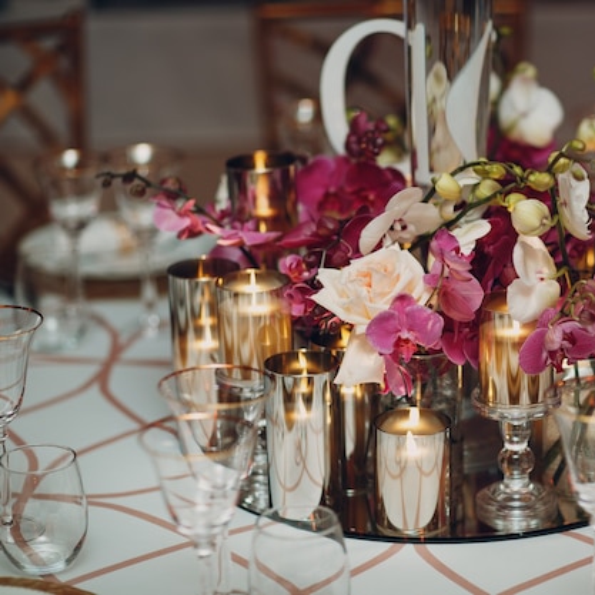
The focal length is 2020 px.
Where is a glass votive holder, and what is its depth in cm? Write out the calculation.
Pixel: (301, 428)
Edge pixels: (300, 505), (301, 350)
Size in pixels = sqrt((301 - 300)^2 + (505 - 350)^2) = 155 px
Real size: about 12.5 cm
Depth = focal length * real size / size in pixels = 2020 * 12.5 / 155 = 162.9 cm
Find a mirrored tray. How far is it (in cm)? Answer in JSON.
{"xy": [473, 480], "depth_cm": 171.7}
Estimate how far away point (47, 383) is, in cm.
199.4
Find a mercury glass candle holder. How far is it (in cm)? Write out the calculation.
Pixel: (512, 420)
Edge pixels: (501, 294), (521, 528)
Size in pixels = sqrt((521 - 501)^2 + (528 - 294)^2) = 235 px
Real size: about 19.0 cm
Depth = focal length * real size / size in pixels = 2020 * 19.0 / 235 = 163.3 cm
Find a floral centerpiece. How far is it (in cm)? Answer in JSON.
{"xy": [500, 236], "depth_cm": 165.6}
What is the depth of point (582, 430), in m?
1.42
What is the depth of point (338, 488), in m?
1.66
